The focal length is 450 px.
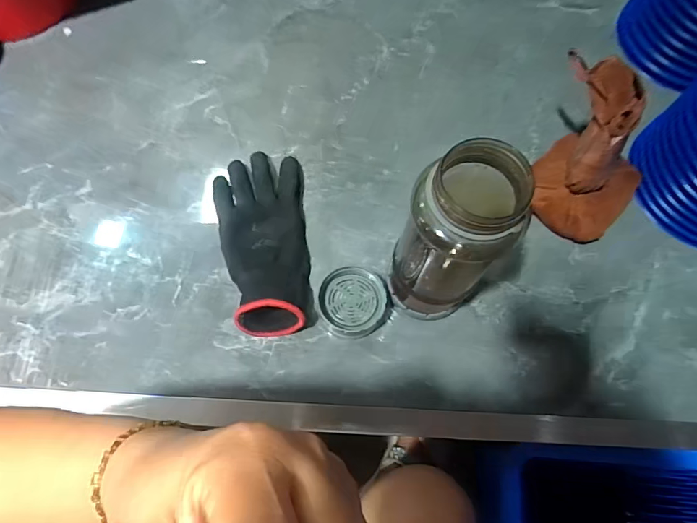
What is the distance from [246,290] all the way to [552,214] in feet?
1.06

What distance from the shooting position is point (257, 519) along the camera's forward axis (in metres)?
0.10

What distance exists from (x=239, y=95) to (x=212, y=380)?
1.070ft

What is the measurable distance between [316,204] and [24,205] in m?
0.31

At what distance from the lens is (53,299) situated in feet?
1.47

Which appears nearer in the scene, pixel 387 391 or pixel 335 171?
pixel 387 391

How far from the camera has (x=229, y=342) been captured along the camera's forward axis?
0.44m

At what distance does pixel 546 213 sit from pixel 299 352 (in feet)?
0.95

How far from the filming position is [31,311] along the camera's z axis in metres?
0.44

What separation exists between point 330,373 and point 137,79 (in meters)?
0.41

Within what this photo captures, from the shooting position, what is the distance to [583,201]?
0.45 metres

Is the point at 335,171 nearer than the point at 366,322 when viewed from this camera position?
No

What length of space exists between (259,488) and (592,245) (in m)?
0.46

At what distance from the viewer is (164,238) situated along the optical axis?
47.2cm

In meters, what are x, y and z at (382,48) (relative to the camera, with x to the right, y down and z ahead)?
(0.042, -0.265, 0.558)

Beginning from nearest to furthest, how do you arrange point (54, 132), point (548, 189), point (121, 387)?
point (121, 387)
point (548, 189)
point (54, 132)

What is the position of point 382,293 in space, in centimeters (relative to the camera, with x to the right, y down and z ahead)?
(3.2, 3.0, 42.3)

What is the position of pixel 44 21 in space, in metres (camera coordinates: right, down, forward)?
(-0.371, -0.294, 0.549)

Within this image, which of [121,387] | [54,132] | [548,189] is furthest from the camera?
[54,132]

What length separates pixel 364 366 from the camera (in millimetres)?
434

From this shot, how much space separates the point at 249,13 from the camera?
57.2cm

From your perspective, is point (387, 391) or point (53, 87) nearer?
point (387, 391)

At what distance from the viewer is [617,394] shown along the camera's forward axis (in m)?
0.42
